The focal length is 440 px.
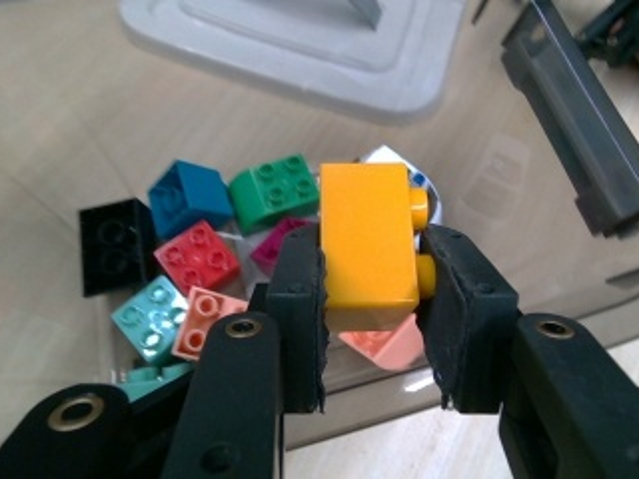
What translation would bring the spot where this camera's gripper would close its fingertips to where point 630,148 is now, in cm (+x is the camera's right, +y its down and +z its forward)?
(9.5, -3.9, 3.3)

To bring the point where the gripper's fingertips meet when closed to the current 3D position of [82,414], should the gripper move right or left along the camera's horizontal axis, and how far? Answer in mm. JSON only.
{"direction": "left", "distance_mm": 47}

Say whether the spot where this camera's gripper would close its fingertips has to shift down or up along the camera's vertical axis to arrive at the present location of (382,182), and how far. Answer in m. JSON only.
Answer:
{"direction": "up", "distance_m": 0.021}

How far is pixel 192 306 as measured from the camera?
0.666ft

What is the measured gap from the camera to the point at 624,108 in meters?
0.325

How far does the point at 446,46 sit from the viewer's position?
0.319 m

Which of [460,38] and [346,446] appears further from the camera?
[460,38]

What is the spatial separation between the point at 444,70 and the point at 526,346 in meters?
0.287

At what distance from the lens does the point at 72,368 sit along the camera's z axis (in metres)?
0.224

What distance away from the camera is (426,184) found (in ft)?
0.771

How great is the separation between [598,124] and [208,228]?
184mm

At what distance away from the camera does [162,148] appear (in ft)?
0.919

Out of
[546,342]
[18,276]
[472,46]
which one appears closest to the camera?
[546,342]

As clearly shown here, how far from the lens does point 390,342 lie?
0.201 metres

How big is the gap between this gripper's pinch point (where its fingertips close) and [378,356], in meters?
0.099

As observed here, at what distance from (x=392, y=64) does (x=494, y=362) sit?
0.279 m

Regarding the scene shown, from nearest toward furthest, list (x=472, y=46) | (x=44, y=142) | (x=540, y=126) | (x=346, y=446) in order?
(x=540, y=126)
(x=346, y=446)
(x=44, y=142)
(x=472, y=46)

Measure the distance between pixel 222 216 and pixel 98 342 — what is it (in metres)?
0.092

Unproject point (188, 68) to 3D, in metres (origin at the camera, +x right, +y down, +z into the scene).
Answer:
(-0.091, -0.120, 0.306)

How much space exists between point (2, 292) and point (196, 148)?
0.438 ft

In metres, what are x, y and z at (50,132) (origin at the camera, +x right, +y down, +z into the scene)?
(-0.170, -0.068, 0.279)

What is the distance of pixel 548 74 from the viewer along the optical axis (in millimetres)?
172

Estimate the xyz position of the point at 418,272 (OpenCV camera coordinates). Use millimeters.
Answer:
(21, 7, 93)

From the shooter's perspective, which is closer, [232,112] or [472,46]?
[232,112]

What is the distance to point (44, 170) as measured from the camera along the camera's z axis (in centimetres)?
26.8

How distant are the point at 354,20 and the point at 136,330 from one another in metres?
0.261

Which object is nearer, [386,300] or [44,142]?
[386,300]
